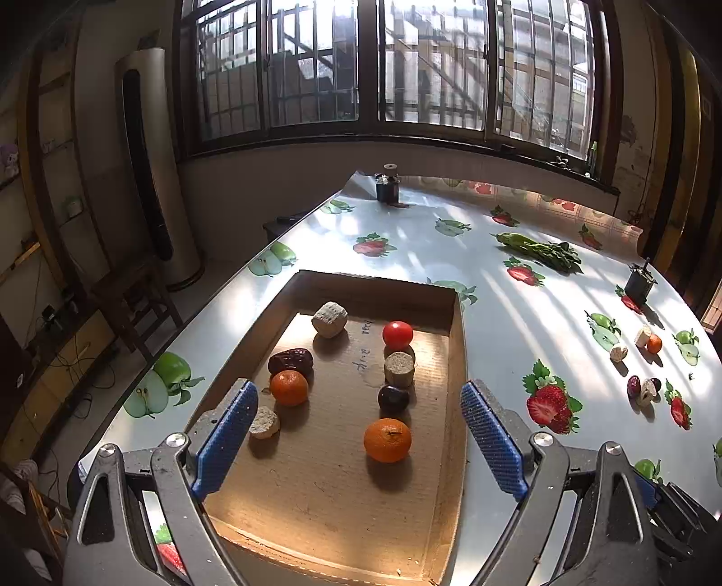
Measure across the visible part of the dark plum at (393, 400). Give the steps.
Physical size ≈ 2.7 cm
Opposite edges: (377, 396), (408, 404)
Apparent size = √((408 - 377)² + (404 - 396)²) = 32 px
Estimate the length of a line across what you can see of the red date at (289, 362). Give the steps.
Physical size ≈ 4.4 cm
Opposite edges: (268, 361), (313, 364)
Apparent size = √((313 - 268)² + (364 - 361)²) = 45 px
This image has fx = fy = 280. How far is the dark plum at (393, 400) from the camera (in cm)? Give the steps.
Distance from the camera = focal length × physical size / apparent size = 280 × 2.7 / 32 = 23.6 cm
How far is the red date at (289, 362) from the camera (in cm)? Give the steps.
Distance from the camera = focal length × physical size / apparent size = 280 × 4.4 / 45 = 27.4 cm
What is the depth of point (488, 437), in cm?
8.3
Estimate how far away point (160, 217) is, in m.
1.361
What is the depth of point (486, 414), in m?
0.087
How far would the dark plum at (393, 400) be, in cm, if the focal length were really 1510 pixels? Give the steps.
Distance from the camera = focal length × physical size / apparent size = 1510 × 2.7 / 32 = 127.4 cm
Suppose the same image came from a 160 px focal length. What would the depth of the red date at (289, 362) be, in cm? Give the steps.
Distance from the camera = focal length × physical size / apparent size = 160 × 4.4 / 45 = 15.6 cm
